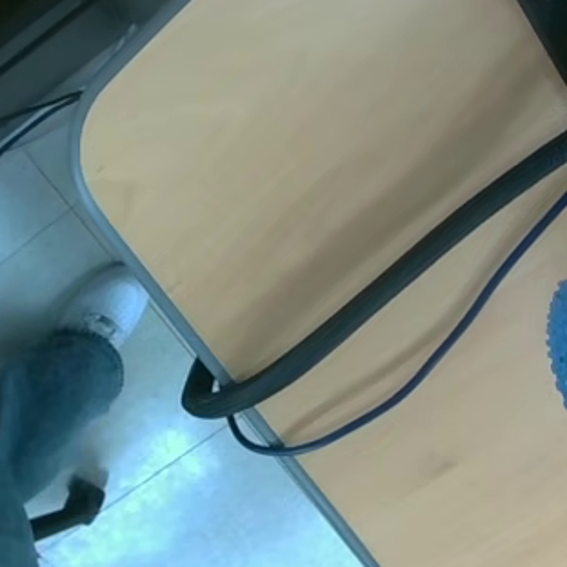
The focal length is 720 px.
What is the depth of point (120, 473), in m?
1.249
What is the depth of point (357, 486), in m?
0.426
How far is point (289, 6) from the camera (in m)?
0.357
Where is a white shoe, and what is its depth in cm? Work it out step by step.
Position in the image: (109, 304)
Edge pixels: (80, 289), (136, 326)
Size in pixels = sqrt((136 - 80)^2 + (326 - 289)^2) = 67 px
Physical size ≈ 10.9 cm
Depth = focal length * physical size / size in pixels = 720 * 10.9 / 67 = 117.1 cm
